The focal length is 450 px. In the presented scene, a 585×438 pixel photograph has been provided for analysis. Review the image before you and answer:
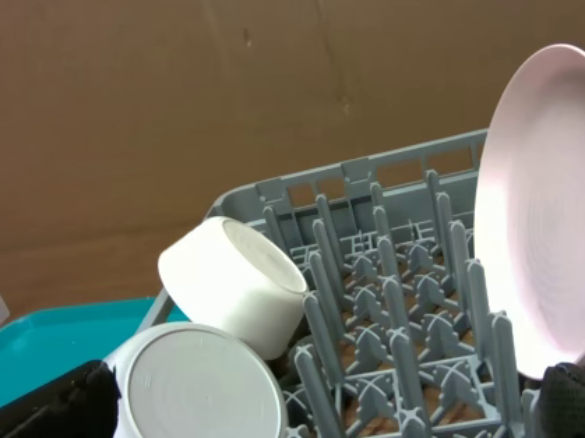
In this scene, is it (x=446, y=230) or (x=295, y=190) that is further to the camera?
(x=295, y=190)

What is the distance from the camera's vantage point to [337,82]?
1.892 feet

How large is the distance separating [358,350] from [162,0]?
508 millimetres

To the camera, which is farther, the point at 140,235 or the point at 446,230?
the point at 140,235

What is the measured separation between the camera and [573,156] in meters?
0.241

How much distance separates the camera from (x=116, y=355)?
0.730 ft

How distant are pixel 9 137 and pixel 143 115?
0.266 meters

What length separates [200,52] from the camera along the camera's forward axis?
2.008ft

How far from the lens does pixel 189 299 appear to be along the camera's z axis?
0.299 m

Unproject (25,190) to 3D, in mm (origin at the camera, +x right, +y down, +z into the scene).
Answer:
(-463, -50, 826)

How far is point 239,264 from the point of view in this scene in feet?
0.998

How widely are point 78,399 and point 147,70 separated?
0.634 metres

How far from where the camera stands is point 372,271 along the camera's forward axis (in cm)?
43.1

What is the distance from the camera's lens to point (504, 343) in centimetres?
23.0

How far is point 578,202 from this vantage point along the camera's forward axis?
234 millimetres

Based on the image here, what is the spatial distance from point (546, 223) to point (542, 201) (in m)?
0.016

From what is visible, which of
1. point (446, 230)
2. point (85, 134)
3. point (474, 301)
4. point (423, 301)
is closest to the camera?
point (474, 301)

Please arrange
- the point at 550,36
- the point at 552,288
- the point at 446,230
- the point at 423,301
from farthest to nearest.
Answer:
the point at 550,36, the point at 446,230, the point at 423,301, the point at 552,288

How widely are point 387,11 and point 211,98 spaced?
0.858 feet

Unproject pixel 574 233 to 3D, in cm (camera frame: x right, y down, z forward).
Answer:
(15.7, 0.8, 23.9)

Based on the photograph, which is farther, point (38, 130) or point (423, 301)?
point (38, 130)

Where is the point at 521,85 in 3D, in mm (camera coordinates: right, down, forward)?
(147, -85, 278)

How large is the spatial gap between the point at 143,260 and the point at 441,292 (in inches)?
17.72
